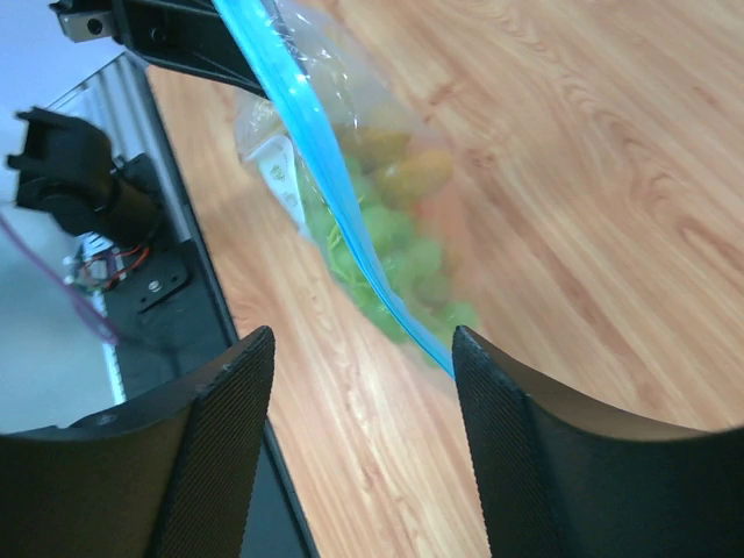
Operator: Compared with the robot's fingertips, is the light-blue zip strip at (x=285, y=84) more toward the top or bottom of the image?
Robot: top
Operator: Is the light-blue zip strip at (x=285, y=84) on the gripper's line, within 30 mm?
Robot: no
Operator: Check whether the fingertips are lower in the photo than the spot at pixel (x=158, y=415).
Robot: no
